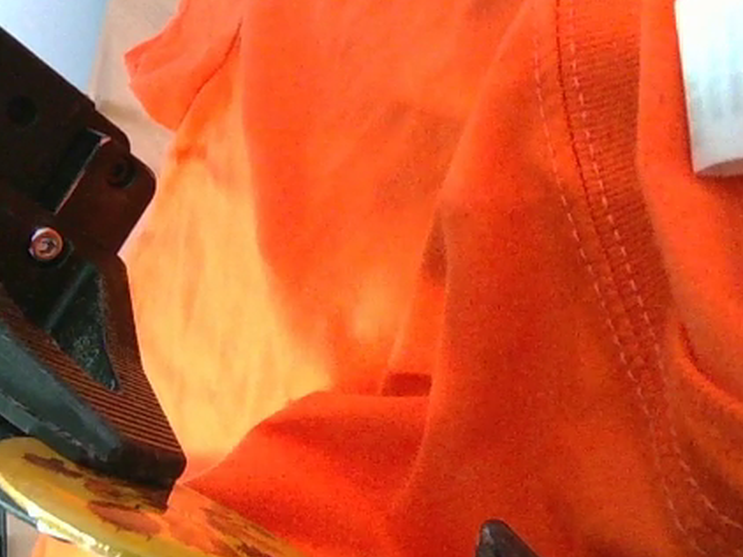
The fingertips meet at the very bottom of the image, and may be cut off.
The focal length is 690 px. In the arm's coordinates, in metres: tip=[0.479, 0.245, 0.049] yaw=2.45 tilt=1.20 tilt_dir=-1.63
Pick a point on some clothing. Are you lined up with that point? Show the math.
Clothing: pixel (696, 487)
Spot straight below the gripper: (341, 543)
Gap right in the image ≈ 0.036 m
Gap up in the image ≈ 0.005 m
Image right, in the arm's axes = (cos(yaw), sin(yaw)) = (cos(2.45), sin(2.45)) = (-0.770, 0.638)
Image up, in the arm's axes = (-sin(yaw), cos(yaw)) = (-0.638, -0.770)
Move = gap right · image right + gap up · image up = 0.036 · (-0.770, 0.638) + 0.005 · (-0.638, -0.770) = (-0.031, 0.019) m
New position = tip + move = (0.479, 0.245) + (-0.031, 0.019) = (0.448, 0.264) m
Distance to move = √((-0.031)² + 0.019²) = 0.036 m
Lined up (within 0.02 m)? 0.036 ≥ 0.02, so no
